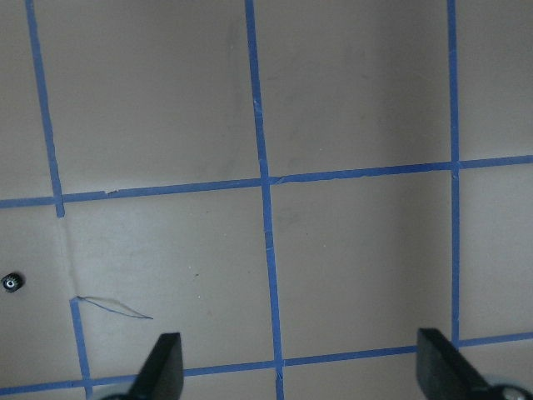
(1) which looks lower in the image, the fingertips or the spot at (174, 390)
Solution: The spot at (174, 390).
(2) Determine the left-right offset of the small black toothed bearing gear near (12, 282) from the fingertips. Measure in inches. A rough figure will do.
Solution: Left 13 inches.
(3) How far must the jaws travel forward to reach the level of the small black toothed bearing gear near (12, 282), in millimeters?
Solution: Approximately 296 millimeters.
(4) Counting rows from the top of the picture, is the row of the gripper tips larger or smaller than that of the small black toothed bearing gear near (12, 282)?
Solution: Larger.
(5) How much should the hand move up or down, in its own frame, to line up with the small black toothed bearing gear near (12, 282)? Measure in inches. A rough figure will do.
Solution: Down 3 inches.
